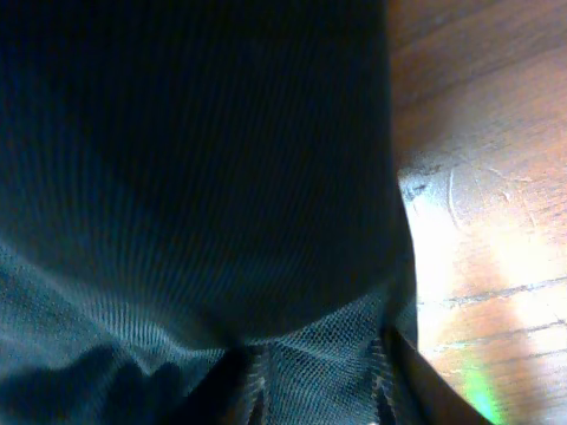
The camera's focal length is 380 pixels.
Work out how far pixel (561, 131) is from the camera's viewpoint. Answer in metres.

0.077 m

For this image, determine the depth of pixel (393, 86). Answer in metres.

0.076 m

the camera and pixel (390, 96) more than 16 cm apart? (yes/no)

no

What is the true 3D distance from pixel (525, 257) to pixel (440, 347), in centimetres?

4.6 cm

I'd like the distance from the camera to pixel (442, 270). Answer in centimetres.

10.5 cm

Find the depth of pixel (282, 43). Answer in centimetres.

7.0 cm

